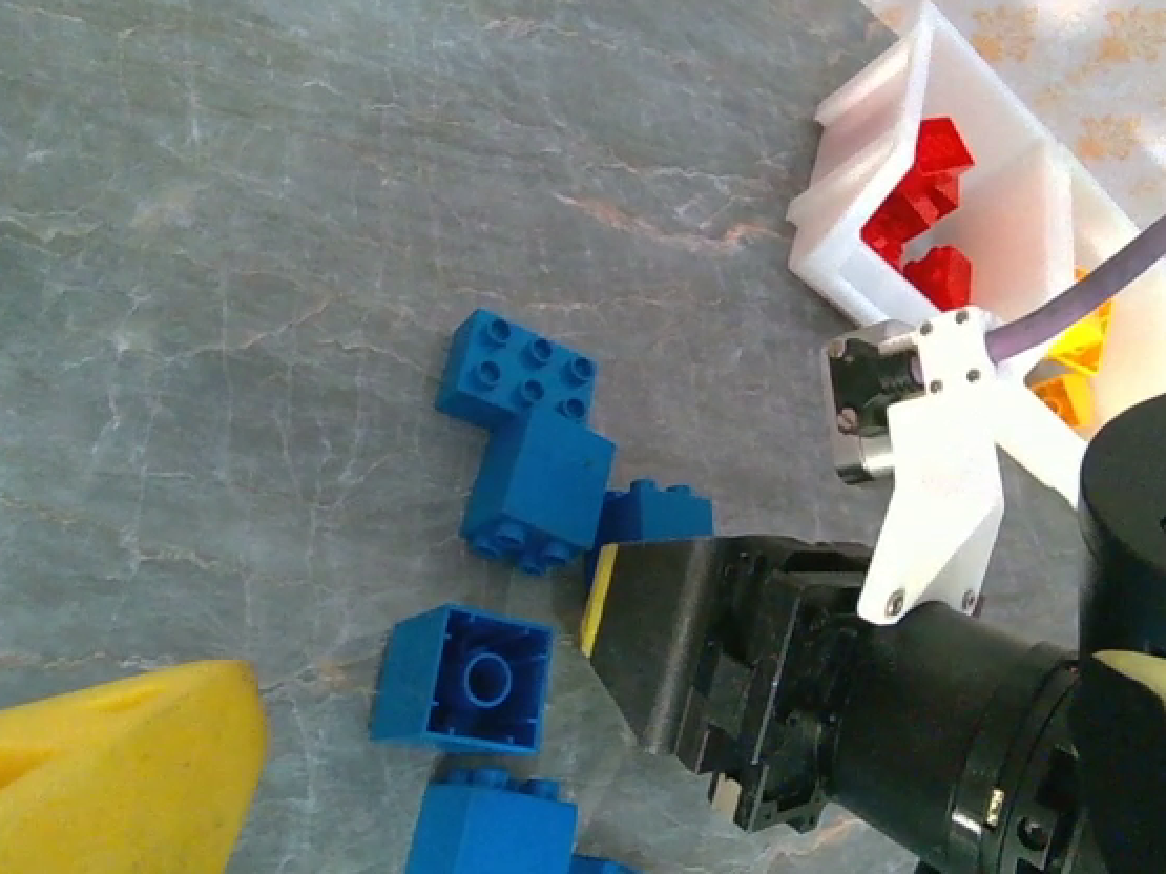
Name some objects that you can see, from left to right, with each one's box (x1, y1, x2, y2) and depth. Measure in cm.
blue toy brick: [370, 605, 553, 754], 20.7 cm
blue toy brick: [435, 309, 597, 431], 26.6 cm
blue toy brick: [462, 410, 616, 574], 24.7 cm
red toy brick: [861, 227, 903, 271], 43.6 cm
red toy brick: [863, 183, 931, 244], 44.8 cm
red toy brick: [887, 185, 941, 233], 44.4 cm
red toy brick: [914, 118, 975, 179], 43.8 cm
red toy brick: [931, 176, 960, 216], 46.9 cm
yellow toy brick: [1048, 269, 1111, 376], 48.4 cm

